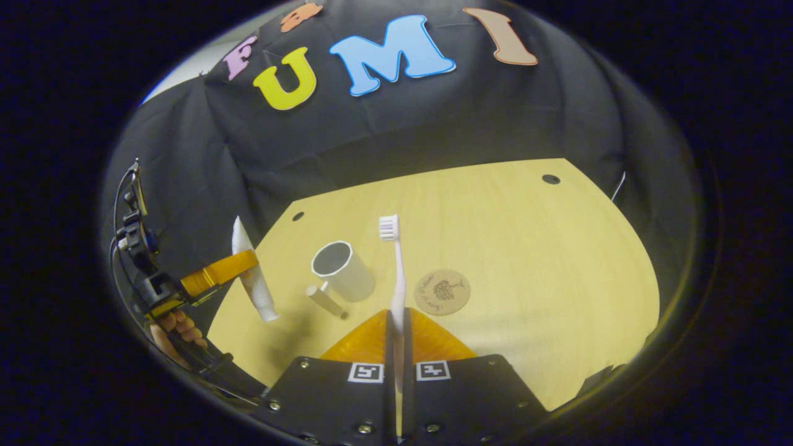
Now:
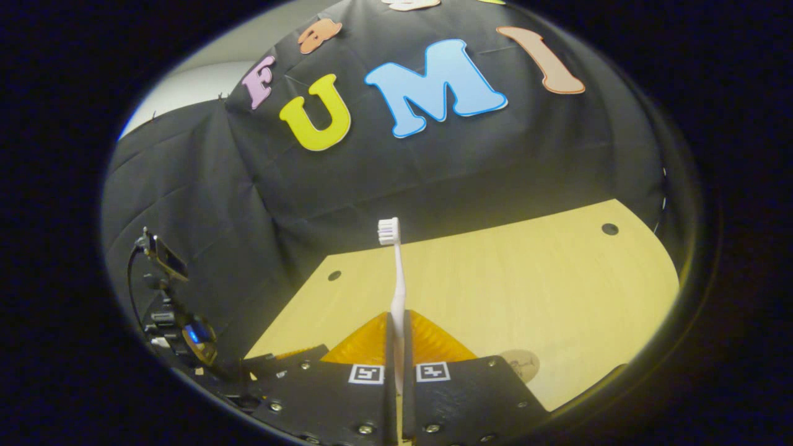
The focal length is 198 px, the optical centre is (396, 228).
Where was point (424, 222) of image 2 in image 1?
[374, 166]
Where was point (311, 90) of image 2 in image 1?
[283, 61]
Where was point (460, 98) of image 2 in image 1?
[412, 63]
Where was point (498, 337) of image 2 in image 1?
[427, 254]
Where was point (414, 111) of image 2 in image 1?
[370, 74]
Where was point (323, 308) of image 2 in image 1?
[285, 245]
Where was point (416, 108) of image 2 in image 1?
[371, 72]
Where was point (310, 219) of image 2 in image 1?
[277, 172]
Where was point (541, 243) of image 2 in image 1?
[479, 185]
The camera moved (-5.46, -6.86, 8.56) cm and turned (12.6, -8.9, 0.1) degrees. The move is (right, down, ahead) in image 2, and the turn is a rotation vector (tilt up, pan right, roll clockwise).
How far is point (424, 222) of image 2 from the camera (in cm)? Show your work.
In image 1: (374, 166)
Lens distortion: too large to triangulate
Depth by eye ≈ 64.1 cm
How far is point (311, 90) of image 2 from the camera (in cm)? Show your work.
In image 1: (283, 61)
Lens distortion: too large to triangulate
Depth by eye ≈ 48.4 cm
